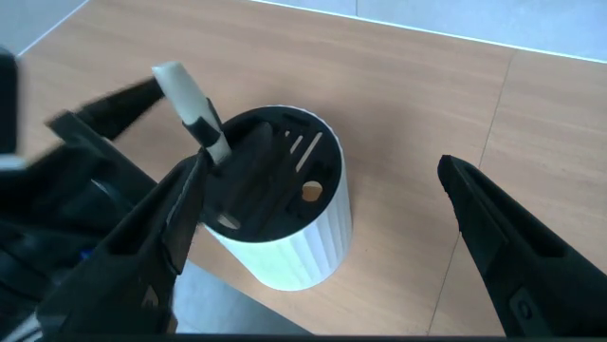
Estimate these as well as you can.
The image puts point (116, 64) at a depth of eighty-two centimetres.
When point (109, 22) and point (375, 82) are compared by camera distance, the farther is point (109, 22).
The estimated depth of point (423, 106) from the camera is fifty-six centimetres.
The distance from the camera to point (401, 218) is forty-six centimetres.
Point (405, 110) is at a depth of fifty-six centimetres.
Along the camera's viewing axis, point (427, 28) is sixty centimetres out.
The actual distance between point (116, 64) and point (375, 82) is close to sixty-eight centimetres.
